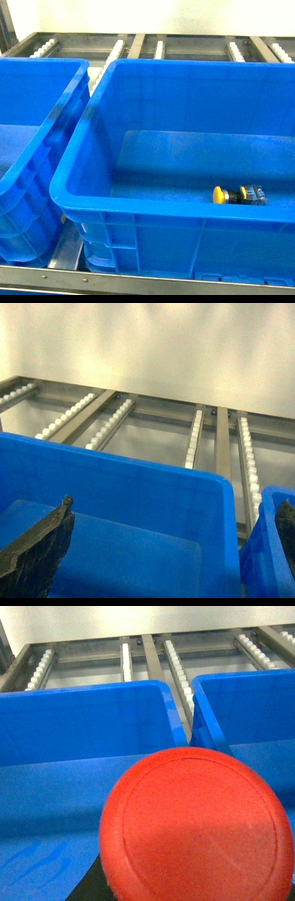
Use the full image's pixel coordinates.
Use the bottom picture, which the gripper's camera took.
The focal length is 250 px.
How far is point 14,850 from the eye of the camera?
376mm

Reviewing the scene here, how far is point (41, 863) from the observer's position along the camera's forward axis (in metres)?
0.361

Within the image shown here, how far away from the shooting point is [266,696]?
43.3 centimetres

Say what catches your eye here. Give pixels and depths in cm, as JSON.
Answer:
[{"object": "red button", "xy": [196, 823], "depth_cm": 6.7}]

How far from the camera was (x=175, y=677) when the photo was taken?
78.8 cm

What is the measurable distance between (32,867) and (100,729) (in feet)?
0.796

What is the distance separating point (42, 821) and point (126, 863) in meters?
0.396

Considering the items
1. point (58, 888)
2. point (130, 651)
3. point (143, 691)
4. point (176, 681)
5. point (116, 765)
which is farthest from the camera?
point (130, 651)

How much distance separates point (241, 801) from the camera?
0.070m

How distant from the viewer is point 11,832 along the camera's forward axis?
1.306 feet

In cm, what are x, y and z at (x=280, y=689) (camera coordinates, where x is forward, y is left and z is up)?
(42.6, -22.7, 11.0)

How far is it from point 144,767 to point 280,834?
0.138 ft

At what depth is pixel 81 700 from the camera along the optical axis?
0.403m

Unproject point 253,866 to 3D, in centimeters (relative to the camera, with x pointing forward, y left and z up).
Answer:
(6.0, -2.6, -2.8)

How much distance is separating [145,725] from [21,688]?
0.565 meters

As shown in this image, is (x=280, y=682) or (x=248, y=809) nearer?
(x=248, y=809)

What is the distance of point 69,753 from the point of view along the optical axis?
0.480 m

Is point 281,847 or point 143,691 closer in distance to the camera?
point 281,847
